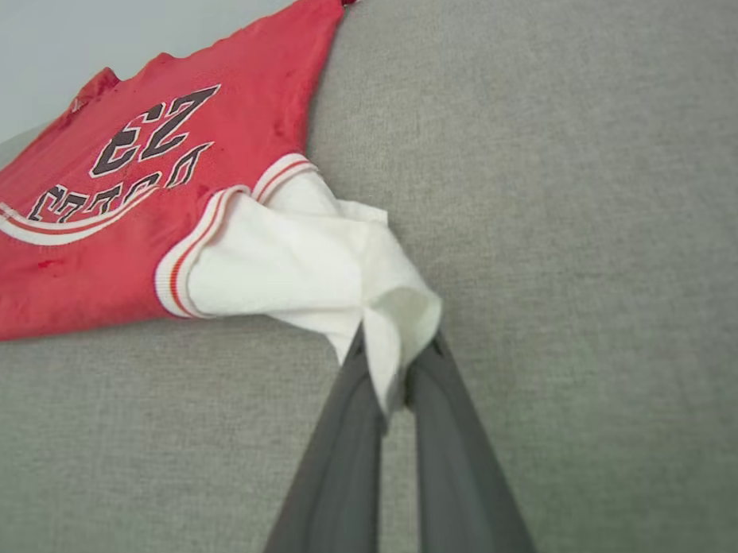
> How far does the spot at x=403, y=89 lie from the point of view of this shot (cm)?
~22.3 cm
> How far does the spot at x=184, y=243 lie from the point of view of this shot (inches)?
~6.9 in
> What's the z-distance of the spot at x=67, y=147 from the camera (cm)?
~36.2 cm
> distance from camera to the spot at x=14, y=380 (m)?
~0.217 m
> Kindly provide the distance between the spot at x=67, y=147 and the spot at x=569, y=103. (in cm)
~41.5 cm
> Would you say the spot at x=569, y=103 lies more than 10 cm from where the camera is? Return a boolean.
True
